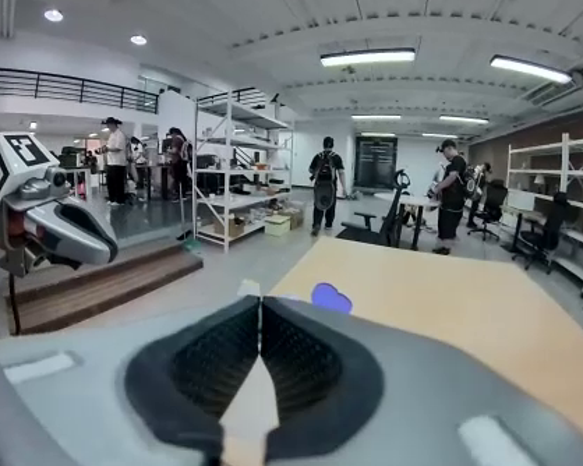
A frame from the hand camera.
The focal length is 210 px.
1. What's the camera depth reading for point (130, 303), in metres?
Roughly 1.47 m.
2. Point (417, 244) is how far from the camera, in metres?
It's about 3.45 m away.
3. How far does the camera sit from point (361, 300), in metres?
0.63 m or so.
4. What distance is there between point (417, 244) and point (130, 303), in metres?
Straight line: 4.02 m.
